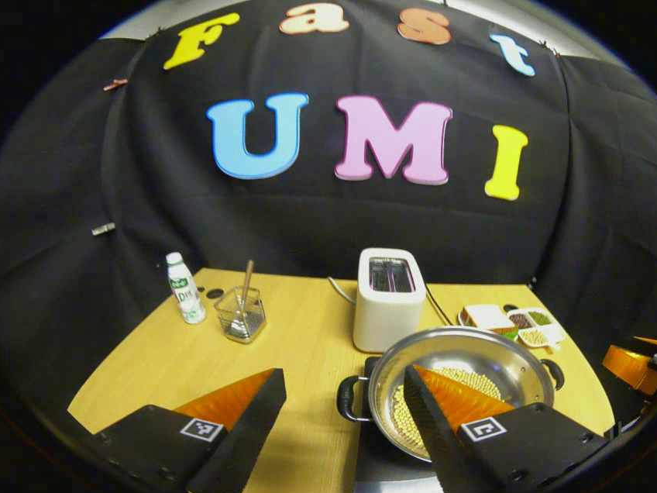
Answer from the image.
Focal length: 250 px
Which sits further from the lens, the spot at pixel (272, 350) or the spot at pixel (311, 299)?
[a] the spot at pixel (272, 350)
[b] the spot at pixel (311, 299)
=> [b]
Estimate the camera's range to the spot at pixel (519, 198).
[a] 3.285 meters
[b] 0.328 meters
[c] 0.706 meters
[d] 1.523 meters
=> [c]
I want to know how far the spot at pixel (440, 308) is from the camera.
[a] 0.584 meters
[b] 0.316 meters
=> [a]
The spot at pixel (339, 270) vs the spot at pixel (381, 112): is the first one farther from the camera?
[a] Yes
[b] No
=> [a]
Estimate how far from the lens the spot at pixel (318, 208) is.
[a] 0.803 meters
[b] 1.670 meters
[c] 3.474 meters
[d] 7.229 meters
=> [a]
